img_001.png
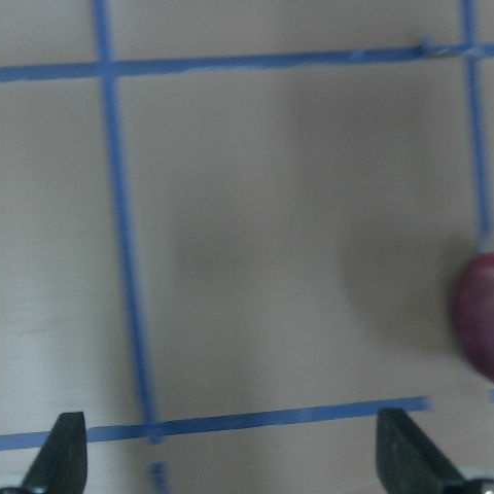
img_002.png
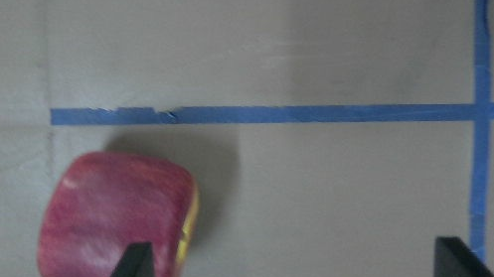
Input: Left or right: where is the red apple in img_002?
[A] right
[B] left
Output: [B]
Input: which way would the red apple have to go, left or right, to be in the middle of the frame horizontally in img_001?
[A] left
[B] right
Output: [A]
